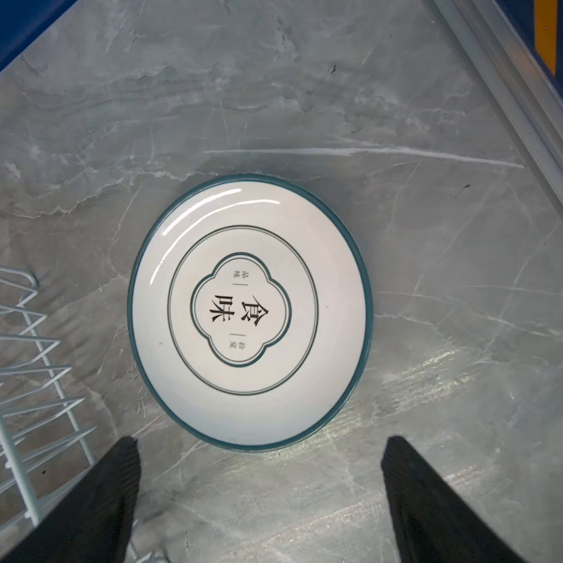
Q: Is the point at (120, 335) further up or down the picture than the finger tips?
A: up
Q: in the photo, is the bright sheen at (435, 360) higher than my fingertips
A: yes
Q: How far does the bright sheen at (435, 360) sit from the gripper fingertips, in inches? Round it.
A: 7 in
